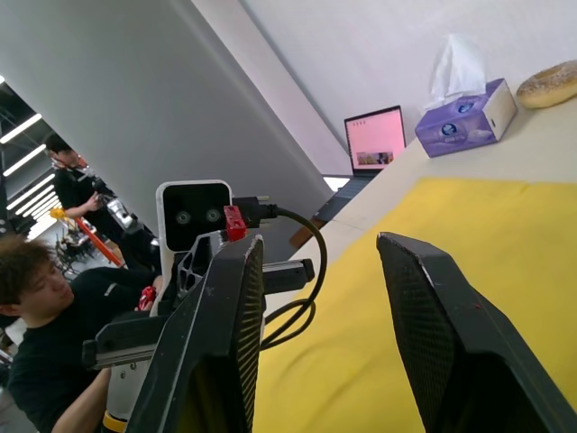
The spot at pixel (413, 152) has a depth from the camera of 69.4 centimeters.
The segment joining the spot at pixel (211, 315) and the spot at pixel (122, 405) has a length of 20.6 centimeters.
Ranking the spot at pixel (283, 358) and the spot at pixel (232, 322) by depth, the farther comes out as the spot at pixel (283, 358).
The estimated depth of the spot at pixel (84, 311) from the camera is 97.1 centimeters.
The camera depth at the spot at pixel (420, 172) is 61.2 centimeters.
Seen from the camera, the spot at pixel (211, 315) lies at a depth of 6.3 centimeters.
The spot at pixel (122, 405) has a depth from the camera of 21.8 centimeters.
